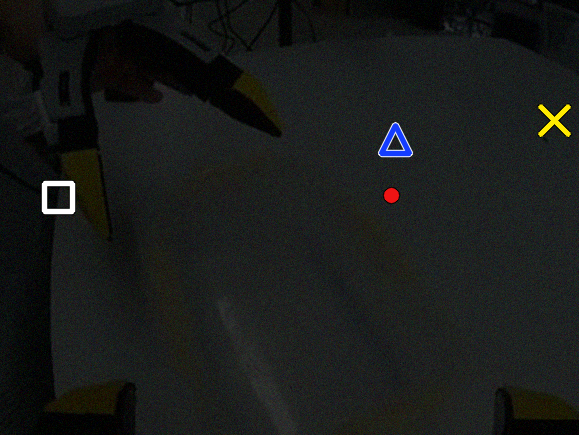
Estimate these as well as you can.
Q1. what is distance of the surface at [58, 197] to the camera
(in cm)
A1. I'd say 33.3 centimetres.

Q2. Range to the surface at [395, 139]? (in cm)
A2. Estimated at 38.7 centimetres.

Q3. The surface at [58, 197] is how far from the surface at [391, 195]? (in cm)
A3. Approximately 34.3 centimetres.

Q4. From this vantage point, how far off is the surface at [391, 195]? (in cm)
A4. I'd estimate 31.3 centimetres.

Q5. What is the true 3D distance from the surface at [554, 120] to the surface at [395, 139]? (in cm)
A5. That's roughly 31.8 centimetres.

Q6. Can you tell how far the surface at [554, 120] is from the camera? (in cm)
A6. Somewhere near 44.9 centimetres.

